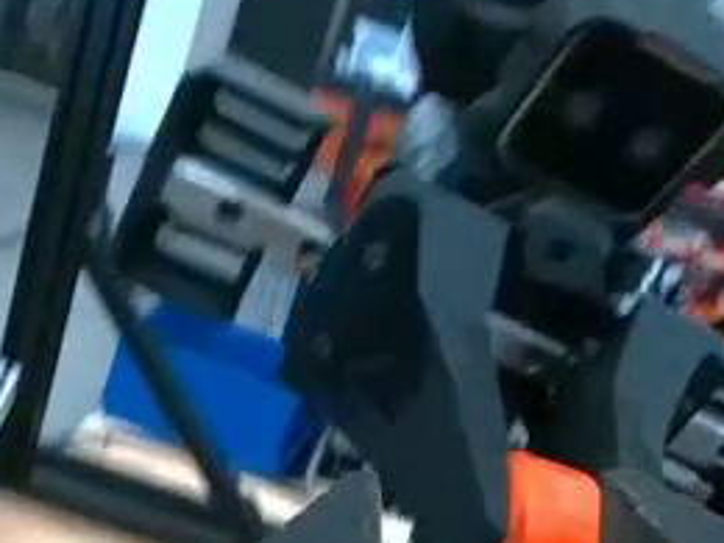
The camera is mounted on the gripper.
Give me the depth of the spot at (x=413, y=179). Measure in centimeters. That's 19.0 cm.
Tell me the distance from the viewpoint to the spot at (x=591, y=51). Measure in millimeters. The camera is 202 mm from the spot at (x=591, y=51).
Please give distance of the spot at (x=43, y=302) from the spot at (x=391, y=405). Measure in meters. ~0.561 m
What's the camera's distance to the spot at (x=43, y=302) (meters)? Estimated at 0.686 m.
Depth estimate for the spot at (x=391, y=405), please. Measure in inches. 7.1 in from the camera.
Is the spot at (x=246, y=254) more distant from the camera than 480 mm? Nope.
